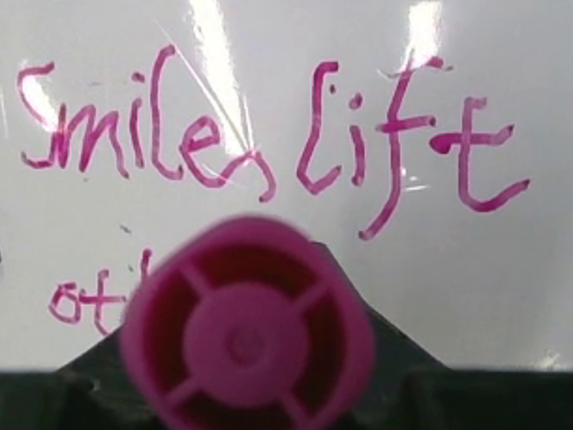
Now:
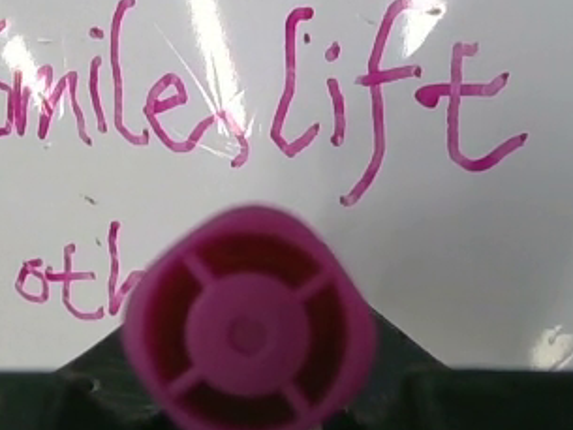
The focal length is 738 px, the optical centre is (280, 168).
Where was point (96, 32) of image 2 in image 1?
[138, 77]
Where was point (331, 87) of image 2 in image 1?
[353, 133]
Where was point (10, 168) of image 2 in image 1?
[50, 197]
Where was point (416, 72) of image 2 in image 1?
[430, 121]
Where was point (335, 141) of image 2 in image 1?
[355, 181]
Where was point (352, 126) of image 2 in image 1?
[371, 168]
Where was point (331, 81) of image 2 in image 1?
[353, 128]
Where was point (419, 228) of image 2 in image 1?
[431, 262]
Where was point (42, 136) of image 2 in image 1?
[82, 169]
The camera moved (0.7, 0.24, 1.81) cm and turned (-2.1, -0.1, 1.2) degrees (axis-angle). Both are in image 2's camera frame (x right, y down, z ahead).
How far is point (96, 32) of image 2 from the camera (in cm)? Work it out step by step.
Match in image 1: (138, 77)
Lens distortion: small
Without the rotation = (138, 77) rotated by (2.1, 0.1, -1.2) degrees = (136, 52)
Disparity in x = 136 − 96 = 40 px
Pixels from centre = 136 − 280 = -144 px
Depth = (focal length × move right − pixels from centre × move ahead) / disparity = (738 × 0.7 − (-144) × 1.81) / 40 = (516.6 − (-260.64)) / 40 = 777.24 / 40 = 19.4 cm
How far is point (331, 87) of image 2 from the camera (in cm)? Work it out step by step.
Match in image 1: (353, 133)
Lens distortion: small
Without the rotation = (353, 133) rotated by (2.1, 0.1, -1.2) degrees = (353, 104)
Disparity in x = 353 − 331 = 22 px
Pixels from centre = 353 − 280 = 73 px
Depth = (focal length × move right − pixels from centre × move ahead) / disparity = (738 × 0.7 − 73 × 1.81) / 22 = (516.6 − 132.13) / 22 = 384.47 / 22 = 17.5 cm
